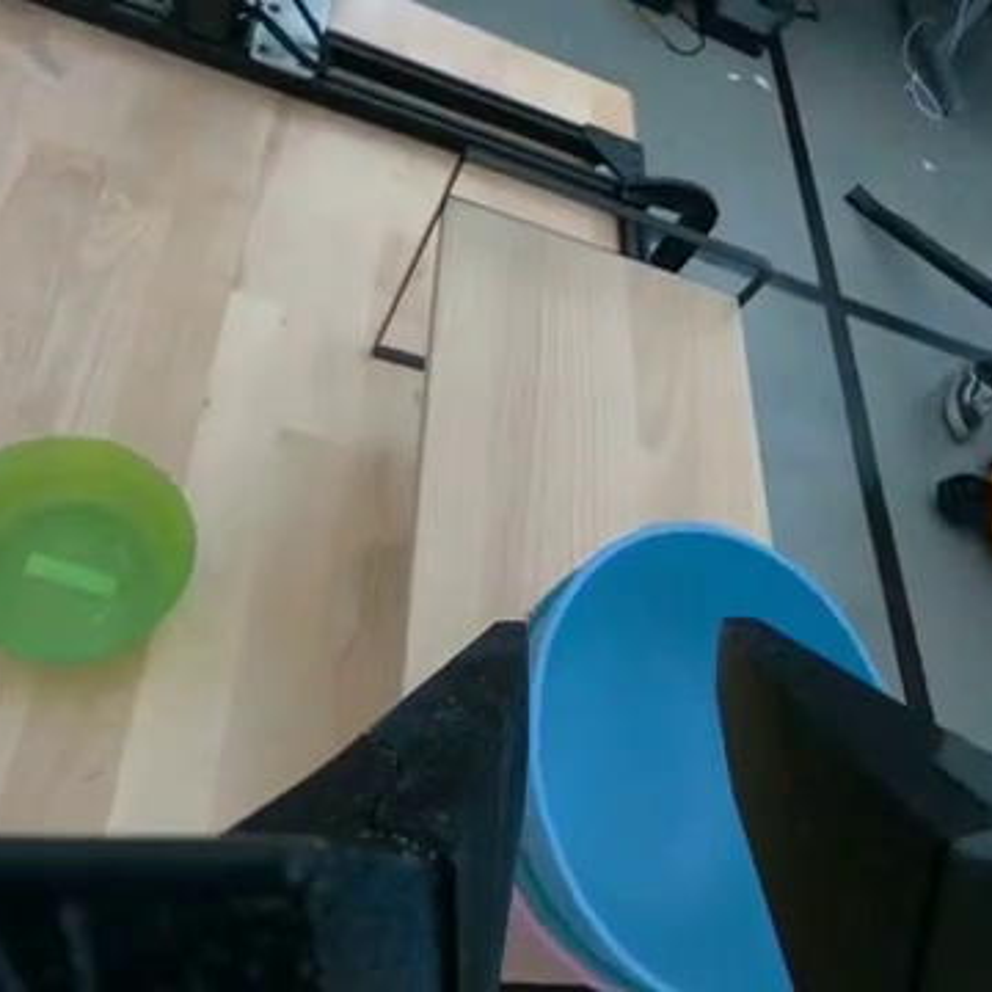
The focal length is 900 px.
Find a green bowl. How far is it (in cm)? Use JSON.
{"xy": [62, 524], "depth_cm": 47.4}
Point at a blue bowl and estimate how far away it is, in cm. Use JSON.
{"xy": [635, 869], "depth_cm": 31.3}
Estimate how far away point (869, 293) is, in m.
2.52
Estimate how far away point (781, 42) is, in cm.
302.2
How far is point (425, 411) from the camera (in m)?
0.43
